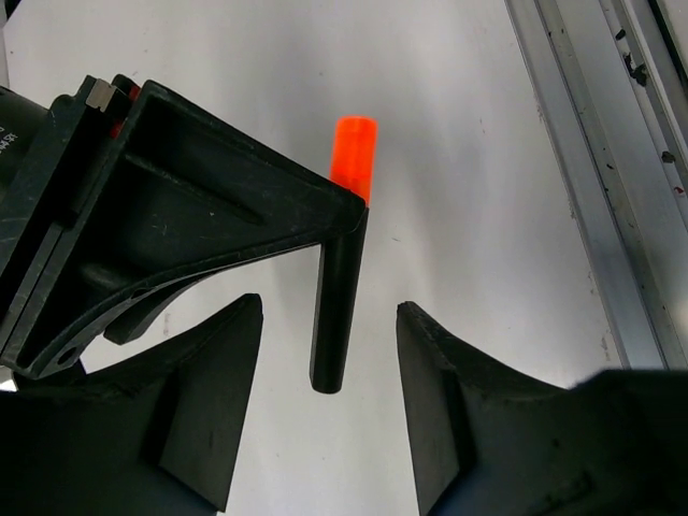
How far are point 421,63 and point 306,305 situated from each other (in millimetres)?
193

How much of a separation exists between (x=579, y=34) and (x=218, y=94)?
297mm

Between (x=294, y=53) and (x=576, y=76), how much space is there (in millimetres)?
213

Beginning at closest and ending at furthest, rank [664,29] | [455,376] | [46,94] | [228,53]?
[455,376]
[664,29]
[228,53]
[46,94]

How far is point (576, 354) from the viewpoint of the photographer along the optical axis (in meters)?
0.232

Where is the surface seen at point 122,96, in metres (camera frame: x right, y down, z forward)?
(-0.070, -0.052, 0.132)

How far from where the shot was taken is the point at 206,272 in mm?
151

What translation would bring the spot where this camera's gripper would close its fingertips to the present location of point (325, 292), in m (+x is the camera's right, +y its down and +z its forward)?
(-0.001, -0.005, 0.005)

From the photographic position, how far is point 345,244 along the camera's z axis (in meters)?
0.150

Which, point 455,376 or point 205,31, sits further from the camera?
point 205,31

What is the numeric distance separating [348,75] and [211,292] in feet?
0.743

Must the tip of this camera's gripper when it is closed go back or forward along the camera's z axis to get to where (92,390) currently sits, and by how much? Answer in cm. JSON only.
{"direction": "back", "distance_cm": 8.3}

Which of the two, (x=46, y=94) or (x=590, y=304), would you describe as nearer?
(x=590, y=304)

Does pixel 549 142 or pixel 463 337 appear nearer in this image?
pixel 549 142

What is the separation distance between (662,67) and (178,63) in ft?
1.333

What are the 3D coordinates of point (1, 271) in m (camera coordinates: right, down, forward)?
(-0.103, 0.003, 0.125)

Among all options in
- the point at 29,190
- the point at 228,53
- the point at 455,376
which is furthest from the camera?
the point at 228,53

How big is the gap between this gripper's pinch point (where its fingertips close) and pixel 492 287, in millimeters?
144

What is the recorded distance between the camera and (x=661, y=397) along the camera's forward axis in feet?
0.109

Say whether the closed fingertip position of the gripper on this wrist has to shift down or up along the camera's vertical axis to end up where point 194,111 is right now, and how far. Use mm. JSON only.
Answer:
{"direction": "up", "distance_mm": 65}

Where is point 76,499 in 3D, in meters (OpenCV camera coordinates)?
(-0.036, 0.032, 0.056)

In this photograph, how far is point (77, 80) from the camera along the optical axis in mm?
542

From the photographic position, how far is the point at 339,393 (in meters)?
0.316

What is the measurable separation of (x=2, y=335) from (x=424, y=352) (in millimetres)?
128

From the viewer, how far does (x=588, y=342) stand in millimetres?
229

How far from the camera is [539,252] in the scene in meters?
0.243

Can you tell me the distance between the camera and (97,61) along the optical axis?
51.7cm
